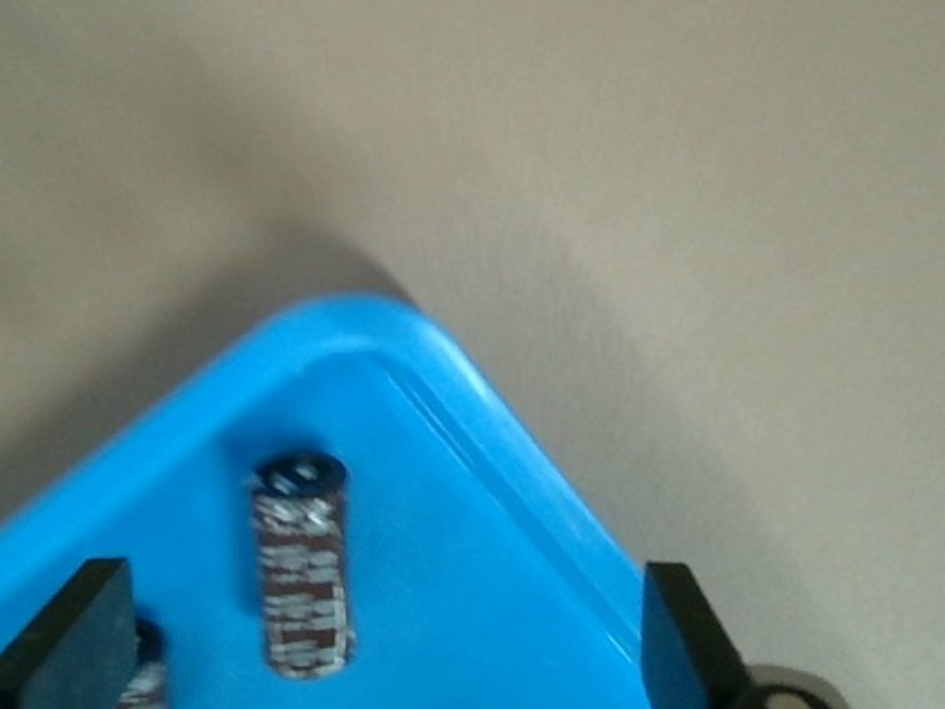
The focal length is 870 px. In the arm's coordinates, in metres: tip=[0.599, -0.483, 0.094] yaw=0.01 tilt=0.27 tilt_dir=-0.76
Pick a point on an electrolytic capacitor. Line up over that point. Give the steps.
Electrolytic capacitor: at (297, 494)
Going straight down, the gripper lands at: (341, 398)
Gap right in the picture ≈ -0.015 m
Gap up in the picture ≈ -0.021 m
Picture right, in the arm's axes = (cos(yaw), sin(yaw)) = (cos(0.01), sin(0.01)) = (1.000, 0.010)
Picture up, in the arm's axes = (-sin(yaw), cos(yaw)) = (-0.010, 1.000)
Move = gap right × picture right + gap up × picture up = -0.015 × (1.000, 0.010) + (-0.021) × (-0.010, 1.000) = (-0.015, -0.021) m
New position = tip + move = (0.599, -0.483) + (-0.015, -0.021) = (0.584, -0.504) m
Distance to move = √((-0.015)² + (-0.021)²) = 0.026 m
Already lined up (within 0.02 m)? 0.026 ≥ 0.02, so no
